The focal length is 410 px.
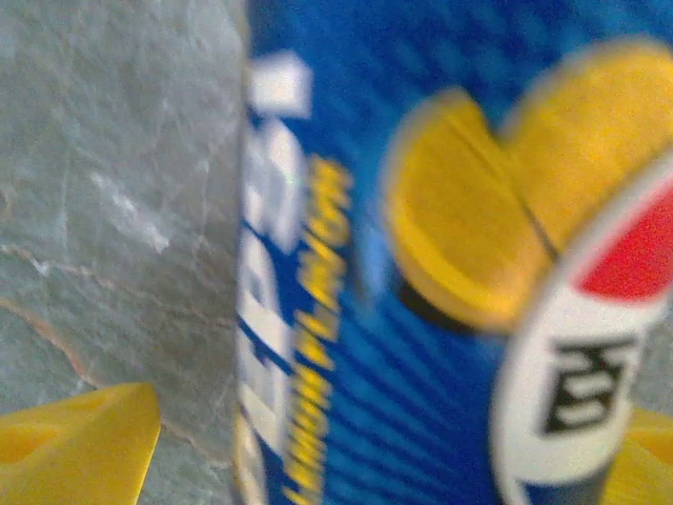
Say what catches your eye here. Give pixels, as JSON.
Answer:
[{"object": "blue label", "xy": [421, 317]}]

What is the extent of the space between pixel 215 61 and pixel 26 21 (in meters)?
0.04

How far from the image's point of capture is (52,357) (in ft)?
0.34

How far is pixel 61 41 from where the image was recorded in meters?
0.08

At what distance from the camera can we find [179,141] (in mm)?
88

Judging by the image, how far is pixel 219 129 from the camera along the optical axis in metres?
0.09

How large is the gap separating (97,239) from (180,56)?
0.148 feet

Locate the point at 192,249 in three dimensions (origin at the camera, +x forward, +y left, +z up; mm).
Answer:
(95, 34, 0)

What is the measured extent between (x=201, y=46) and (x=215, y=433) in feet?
0.31

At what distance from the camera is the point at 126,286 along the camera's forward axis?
97mm

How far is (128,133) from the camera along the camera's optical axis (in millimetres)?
88

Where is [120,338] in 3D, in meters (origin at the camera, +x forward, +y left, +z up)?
(0.101, 0.054, -0.022)

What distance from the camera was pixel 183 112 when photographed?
0.09 meters

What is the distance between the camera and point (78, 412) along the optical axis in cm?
7.5

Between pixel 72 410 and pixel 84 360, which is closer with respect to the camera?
pixel 72 410

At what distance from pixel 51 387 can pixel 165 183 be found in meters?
0.06

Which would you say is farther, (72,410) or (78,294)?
(78,294)
